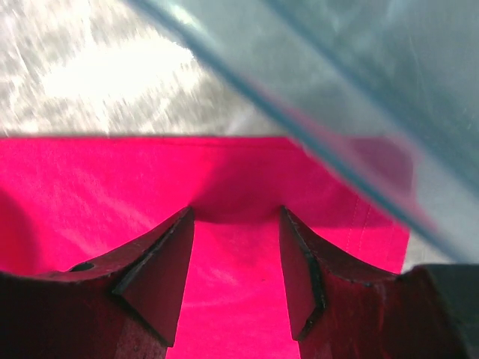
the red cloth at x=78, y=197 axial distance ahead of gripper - 0.5 cm
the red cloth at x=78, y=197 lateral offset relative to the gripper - Left: 8.0 cm
